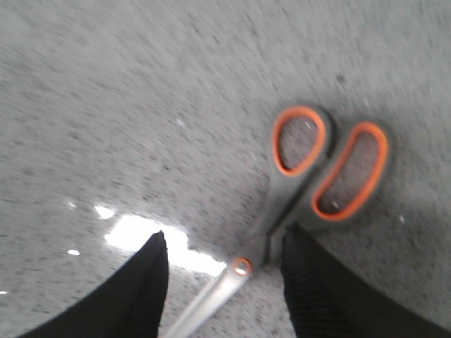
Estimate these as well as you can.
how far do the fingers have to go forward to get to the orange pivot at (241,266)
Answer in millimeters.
74
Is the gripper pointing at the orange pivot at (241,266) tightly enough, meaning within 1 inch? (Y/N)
N
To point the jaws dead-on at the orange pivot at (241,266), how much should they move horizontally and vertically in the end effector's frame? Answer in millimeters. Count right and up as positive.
[8, -62]
